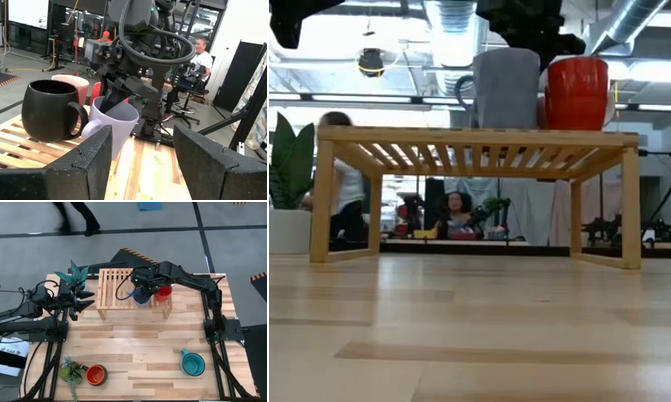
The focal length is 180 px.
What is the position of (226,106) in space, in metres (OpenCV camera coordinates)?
(2.640, 0.199, 5.188)

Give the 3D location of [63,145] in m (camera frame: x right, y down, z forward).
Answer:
(-0.151, 0.097, 0.377)

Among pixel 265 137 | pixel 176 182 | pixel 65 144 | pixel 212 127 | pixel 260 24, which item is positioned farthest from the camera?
pixel 260 24

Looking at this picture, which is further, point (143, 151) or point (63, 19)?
point (63, 19)

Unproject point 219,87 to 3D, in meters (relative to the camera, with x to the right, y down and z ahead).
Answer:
(2.540, -0.372, 5.451)

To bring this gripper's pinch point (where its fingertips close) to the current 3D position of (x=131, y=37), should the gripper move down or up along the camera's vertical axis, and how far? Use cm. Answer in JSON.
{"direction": "up", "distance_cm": 12.8}

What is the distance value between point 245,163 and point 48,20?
5.942 meters

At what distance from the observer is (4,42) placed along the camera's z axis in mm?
4882

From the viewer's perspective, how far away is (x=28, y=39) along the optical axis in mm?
5224

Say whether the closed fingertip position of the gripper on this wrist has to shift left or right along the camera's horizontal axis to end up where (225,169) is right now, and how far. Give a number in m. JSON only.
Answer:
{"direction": "right", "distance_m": 0.024}

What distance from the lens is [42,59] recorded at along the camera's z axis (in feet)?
18.273

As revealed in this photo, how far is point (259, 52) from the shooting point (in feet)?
15.505

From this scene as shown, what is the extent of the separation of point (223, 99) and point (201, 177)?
5.768m

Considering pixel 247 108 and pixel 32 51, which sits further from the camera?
pixel 32 51

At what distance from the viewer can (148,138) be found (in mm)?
805

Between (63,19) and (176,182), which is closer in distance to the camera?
(176,182)

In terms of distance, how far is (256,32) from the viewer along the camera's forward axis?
4.871 meters

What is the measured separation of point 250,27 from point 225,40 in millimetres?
644

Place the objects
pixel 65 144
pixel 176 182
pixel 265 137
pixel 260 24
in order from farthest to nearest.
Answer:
pixel 260 24 > pixel 265 137 > pixel 176 182 > pixel 65 144

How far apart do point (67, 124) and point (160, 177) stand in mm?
416

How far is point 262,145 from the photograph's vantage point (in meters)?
3.356

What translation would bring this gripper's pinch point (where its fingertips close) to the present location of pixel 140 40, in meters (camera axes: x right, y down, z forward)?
(0.006, -0.120, 0.197)

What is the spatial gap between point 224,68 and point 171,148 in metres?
5.283

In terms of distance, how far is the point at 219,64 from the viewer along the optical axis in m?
5.403

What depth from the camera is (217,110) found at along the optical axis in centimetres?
526.8

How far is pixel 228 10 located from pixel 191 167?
6.322m

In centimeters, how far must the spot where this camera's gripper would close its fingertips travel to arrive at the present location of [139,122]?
79.0
